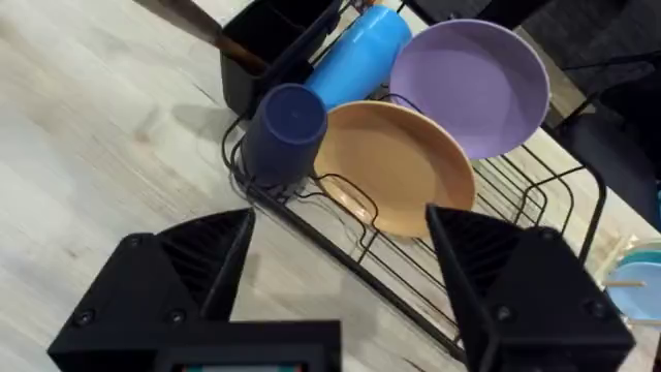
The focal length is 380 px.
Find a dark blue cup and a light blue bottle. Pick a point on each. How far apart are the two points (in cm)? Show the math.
Dark blue cup: pixel (284, 130), depth ~ 28.6 cm
Light blue bottle: pixel (355, 52), depth ~ 41.5 cm
Offset across the image ~ 12.0 cm
Depth offset = 41.5 - 28.6 = 12.9 cm
Distance = sqrt(offset across the image**2 + depth offset**2) = sqrt(12.0**2 + 12.9**2) = 17.6 cm
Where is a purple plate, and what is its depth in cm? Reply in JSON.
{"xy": [470, 71], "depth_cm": 42.8}
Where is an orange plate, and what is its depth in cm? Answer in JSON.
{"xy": [398, 164], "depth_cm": 38.6}
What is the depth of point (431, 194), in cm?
39.5
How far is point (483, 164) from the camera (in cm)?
54.7
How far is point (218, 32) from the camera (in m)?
0.268
